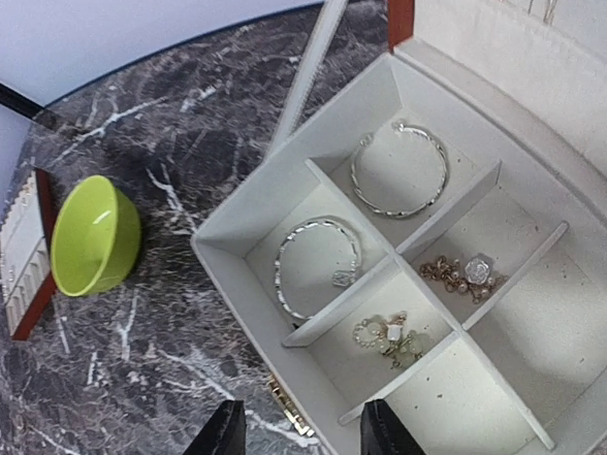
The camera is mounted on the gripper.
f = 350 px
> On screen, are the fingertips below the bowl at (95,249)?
Yes.
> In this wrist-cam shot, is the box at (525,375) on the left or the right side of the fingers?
Right.
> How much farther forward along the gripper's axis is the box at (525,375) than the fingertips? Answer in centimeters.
5.4 centimeters.
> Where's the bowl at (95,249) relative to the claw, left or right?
Left.
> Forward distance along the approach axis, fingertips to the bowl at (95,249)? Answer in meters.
0.223 meters.
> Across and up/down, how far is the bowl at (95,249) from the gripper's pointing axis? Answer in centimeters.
21.5 centimeters left and 6.3 centimeters down.
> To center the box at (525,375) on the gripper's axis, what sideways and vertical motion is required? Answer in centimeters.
12.9 centimeters right and 5.7 centimeters down.
